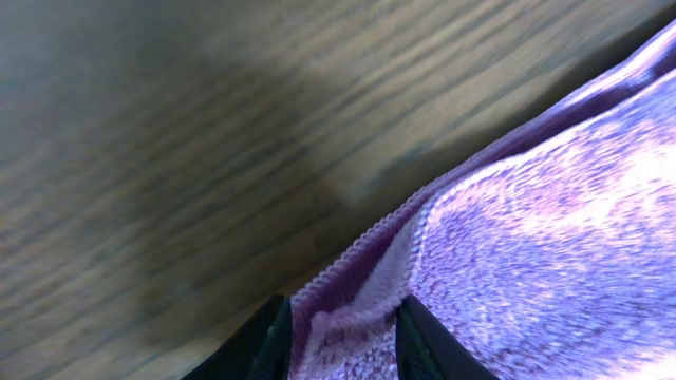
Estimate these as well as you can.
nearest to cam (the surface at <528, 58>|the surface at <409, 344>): The surface at <409, 344>.
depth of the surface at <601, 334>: 0.116 meters.
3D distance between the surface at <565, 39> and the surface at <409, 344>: 0.119 meters.
